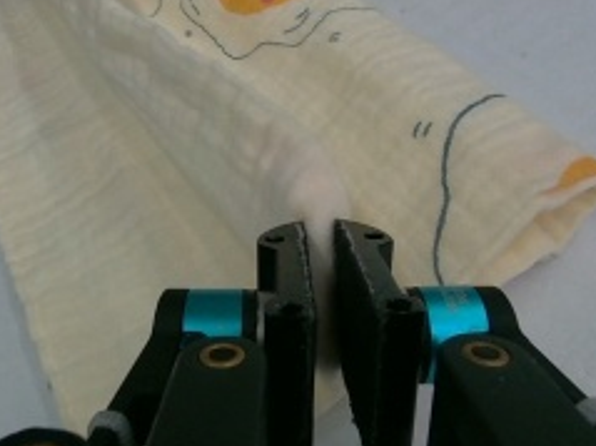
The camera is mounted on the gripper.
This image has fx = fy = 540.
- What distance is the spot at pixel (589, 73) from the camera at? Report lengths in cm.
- 17.6 centimeters
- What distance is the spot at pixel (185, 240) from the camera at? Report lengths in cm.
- 16.1 centimeters
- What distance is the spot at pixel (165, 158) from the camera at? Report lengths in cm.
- 18.3 centimeters
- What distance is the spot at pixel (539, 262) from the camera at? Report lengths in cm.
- 13.9 centimeters
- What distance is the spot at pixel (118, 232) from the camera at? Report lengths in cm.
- 16.7 centimeters
